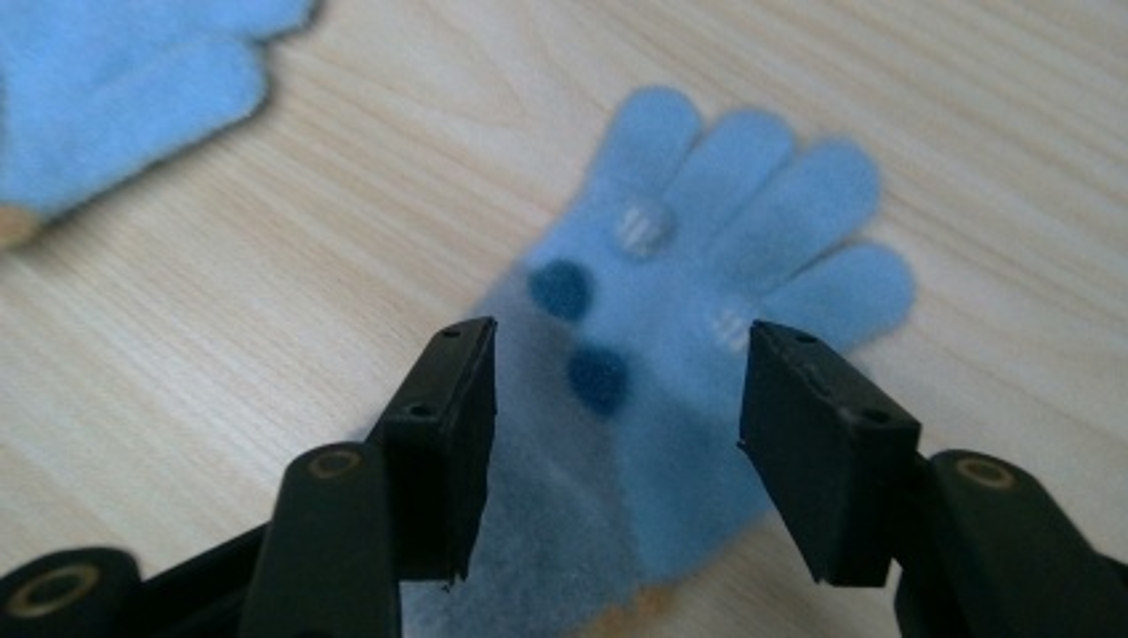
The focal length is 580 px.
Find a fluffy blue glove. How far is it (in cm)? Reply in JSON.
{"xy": [695, 245], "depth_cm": 12.0}
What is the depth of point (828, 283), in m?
0.124
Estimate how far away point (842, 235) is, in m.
0.125
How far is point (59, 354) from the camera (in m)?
0.135
